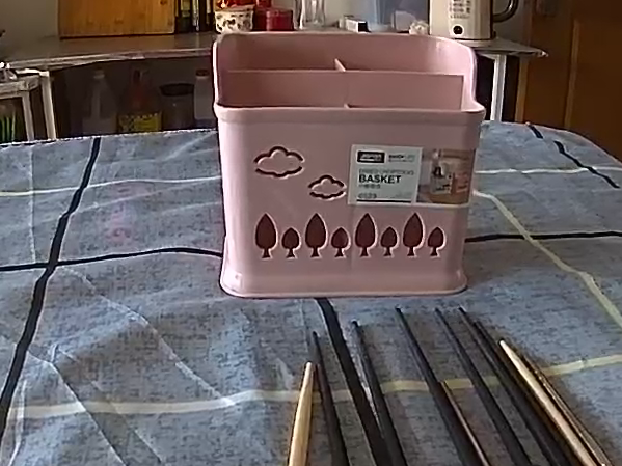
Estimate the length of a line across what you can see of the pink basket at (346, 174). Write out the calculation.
True span ≈ 13.7 cm
Edge pixels: (221, 166), (474, 161)
Span in pixels = √((474 − 221)² + (166 − 161)²) = 253 px
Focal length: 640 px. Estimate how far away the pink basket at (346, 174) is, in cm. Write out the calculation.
Depth = focal length × true span / span in pixels = 640 × 13.7 / 253 = 34.7 cm
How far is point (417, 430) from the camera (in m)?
0.257
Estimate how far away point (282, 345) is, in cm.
31.5
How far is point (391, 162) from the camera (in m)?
0.328
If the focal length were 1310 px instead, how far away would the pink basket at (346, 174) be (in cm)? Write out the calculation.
Depth = focal length × true span / span in pixels = 1310 × 13.7 / 253 = 70.9 cm
